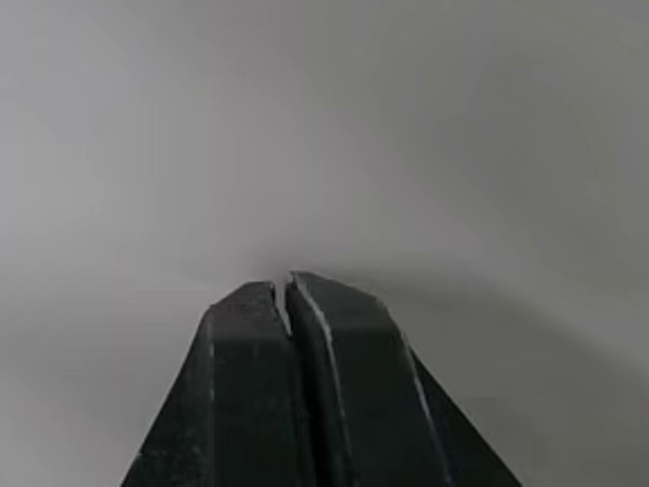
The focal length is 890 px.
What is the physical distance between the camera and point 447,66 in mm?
98

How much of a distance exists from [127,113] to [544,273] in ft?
0.167

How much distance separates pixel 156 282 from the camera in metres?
0.104

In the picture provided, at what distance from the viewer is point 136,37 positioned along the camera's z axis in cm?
9.9

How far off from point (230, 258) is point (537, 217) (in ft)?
0.115

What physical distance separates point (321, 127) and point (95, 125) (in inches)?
1.04

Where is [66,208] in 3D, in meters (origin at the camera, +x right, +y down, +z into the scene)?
(-0.031, -0.004, 0.103)

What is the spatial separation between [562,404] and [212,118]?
0.170 ft

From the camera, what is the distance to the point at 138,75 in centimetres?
10.0

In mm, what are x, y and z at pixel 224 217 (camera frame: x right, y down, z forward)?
(-12, -3, 103)

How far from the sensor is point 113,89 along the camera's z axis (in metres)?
0.100

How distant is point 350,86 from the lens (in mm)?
99

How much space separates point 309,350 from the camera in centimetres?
7.9

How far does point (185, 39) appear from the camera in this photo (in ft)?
0.323

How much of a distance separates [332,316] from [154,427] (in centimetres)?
1.9

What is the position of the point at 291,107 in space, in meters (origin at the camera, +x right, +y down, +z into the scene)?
(-0.004, -0.015, 0.100)

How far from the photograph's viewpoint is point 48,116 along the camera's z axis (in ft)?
0.332
